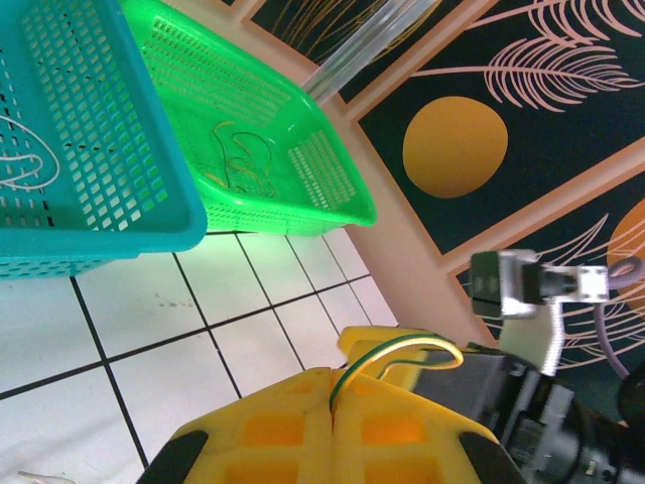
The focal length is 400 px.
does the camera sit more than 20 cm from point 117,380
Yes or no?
yes
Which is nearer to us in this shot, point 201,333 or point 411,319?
point 201,333
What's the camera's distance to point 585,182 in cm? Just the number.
60.6
